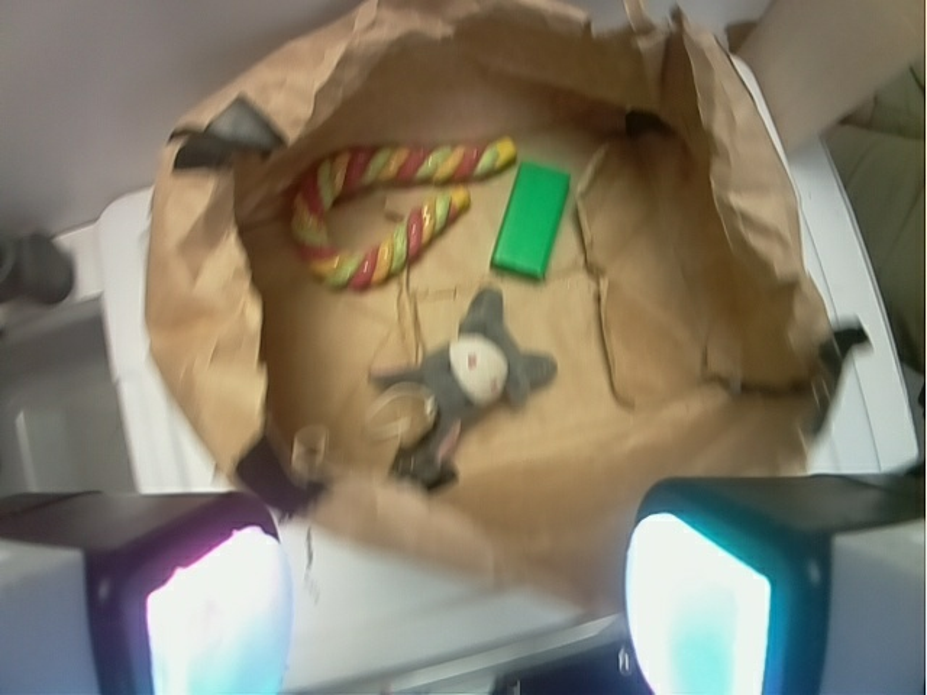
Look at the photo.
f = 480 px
| the green block at x=529, y=228 grip opening | 30 millimeters. |
| Euclidean distance the brown paper bag at x=677, y=312 to the gray animal at x=478, y=368 | 127 millimeters. |
| the green block at x=529, y=228 end-to-end length | 61 millimeters. |
